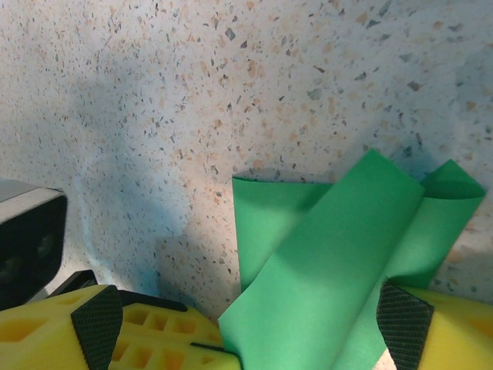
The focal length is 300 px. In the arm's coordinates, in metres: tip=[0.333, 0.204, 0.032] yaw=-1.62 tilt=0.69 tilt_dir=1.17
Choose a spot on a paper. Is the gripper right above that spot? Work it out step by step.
Paper: at (339, 255)
Spot straight below the gripper: (275, 281)
Error right in the image ~ 0.021 m
Error up in the image ~ 0.015 m
Image right, in the arm's axes = (cos(yaw), sin(yaw)) = (cos(-1.62), sin(-1.62)) = (-0.049, -0.999)
Image up, in the arm's axes = (-sin(yaw), cos(yaw)) = (0.999, -0.049)
Move = error right * image right + error up * image up = 0.021 * (-0.049, -0.999) + 0.015 * (0.999, -0.049) = (0.014, -0.022) m
New position = tip + move = (0.333, 0.204) + (0.014, -0.022) = (0.347, 0.182) m
Length of the move = sqrt(0.014**2 + (-0.022)**2) = 0.026 m
Lined up (within 0.02 m)? 0.026 >= 0.02, so no
